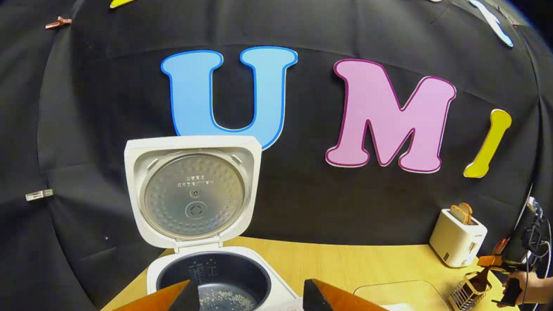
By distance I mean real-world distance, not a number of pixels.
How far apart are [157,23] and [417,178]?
0.841 metres

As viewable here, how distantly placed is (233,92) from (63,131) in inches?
22.95

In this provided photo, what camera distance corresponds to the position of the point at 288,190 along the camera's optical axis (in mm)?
583

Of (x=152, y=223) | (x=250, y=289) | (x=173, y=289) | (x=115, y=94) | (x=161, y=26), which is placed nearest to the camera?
(x=173, y=289)

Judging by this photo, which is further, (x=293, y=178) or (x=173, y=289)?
(x=293, y=178)

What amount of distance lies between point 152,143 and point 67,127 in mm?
523

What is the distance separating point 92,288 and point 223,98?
0.863m

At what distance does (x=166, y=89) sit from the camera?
0.504 meters

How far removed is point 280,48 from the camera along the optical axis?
0.470 meters

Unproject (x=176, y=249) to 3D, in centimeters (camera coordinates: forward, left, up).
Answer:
(38.3, 19.8, -21.0)

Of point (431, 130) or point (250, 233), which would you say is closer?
point (431, 130)

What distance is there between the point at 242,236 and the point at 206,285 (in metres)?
0.265

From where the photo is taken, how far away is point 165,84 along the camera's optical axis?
500 mm

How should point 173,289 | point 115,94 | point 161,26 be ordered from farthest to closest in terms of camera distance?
point 115,94 → point 161,26 → point 173,289

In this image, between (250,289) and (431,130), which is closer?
(250,289)

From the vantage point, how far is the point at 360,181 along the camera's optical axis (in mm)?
557

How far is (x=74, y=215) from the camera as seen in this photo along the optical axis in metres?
0.505

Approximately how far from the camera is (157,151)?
0.316 metres

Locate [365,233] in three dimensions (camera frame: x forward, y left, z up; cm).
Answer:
(60.8, -27.3, -25.4)

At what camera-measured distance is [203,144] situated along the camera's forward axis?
349mm

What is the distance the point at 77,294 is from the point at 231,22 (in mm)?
1069

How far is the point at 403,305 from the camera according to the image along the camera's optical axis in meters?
0.363

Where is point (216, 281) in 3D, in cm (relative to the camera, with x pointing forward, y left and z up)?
(41.0, 12.6, -31.2)
